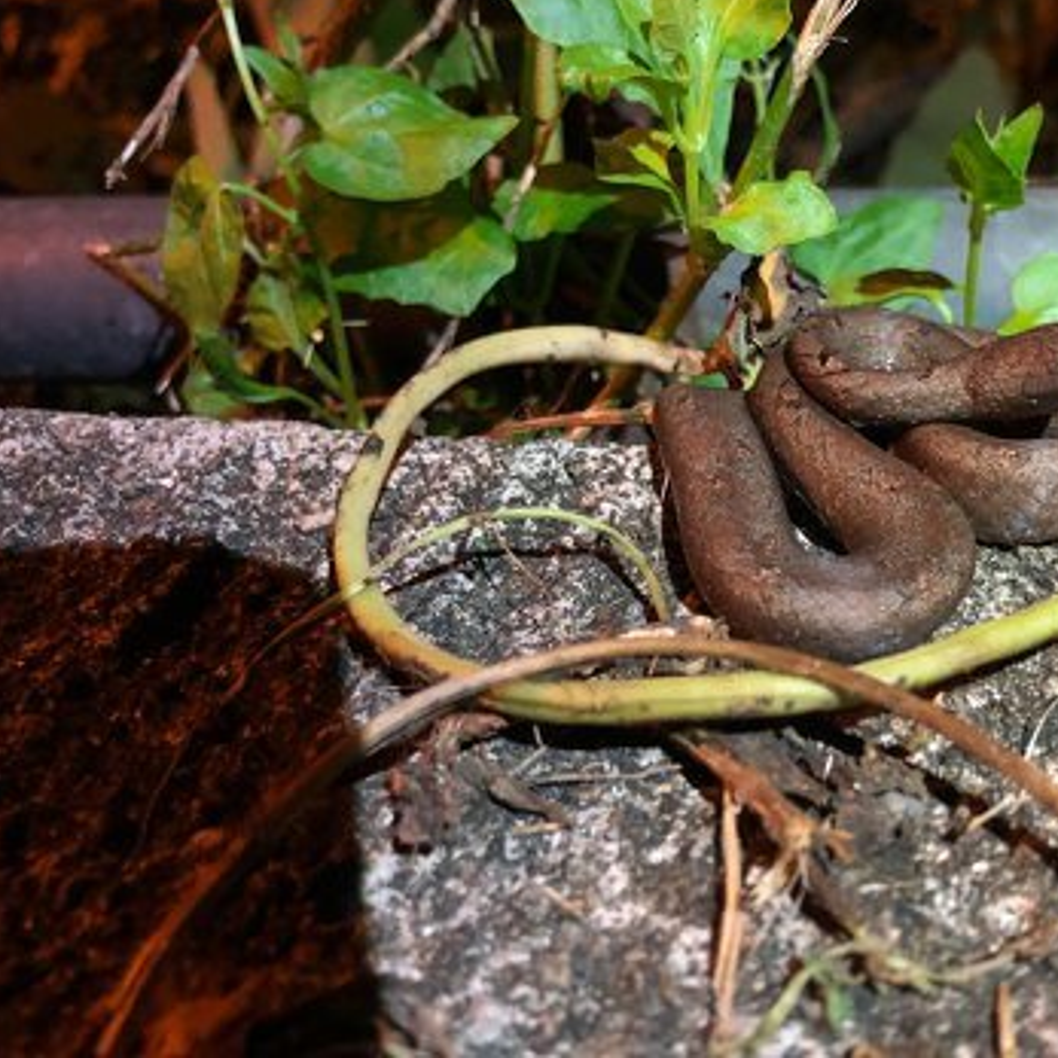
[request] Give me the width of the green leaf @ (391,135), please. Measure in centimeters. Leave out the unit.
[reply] 3.5
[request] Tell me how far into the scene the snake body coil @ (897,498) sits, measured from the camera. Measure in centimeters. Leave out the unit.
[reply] 48.0
